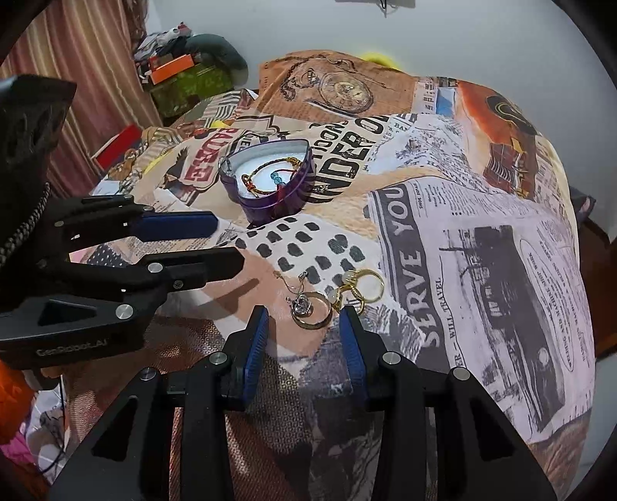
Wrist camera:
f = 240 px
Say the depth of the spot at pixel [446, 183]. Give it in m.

roughly 0.178 meters

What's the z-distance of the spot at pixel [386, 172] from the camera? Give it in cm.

roughly 21.9 centimeters

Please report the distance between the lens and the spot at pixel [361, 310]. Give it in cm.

roughly 12.5 centimeters

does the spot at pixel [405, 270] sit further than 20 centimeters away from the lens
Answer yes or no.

no

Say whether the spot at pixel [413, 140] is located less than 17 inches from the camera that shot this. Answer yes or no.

yes

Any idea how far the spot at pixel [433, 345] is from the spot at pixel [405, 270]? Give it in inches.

roughly 2.0 inches

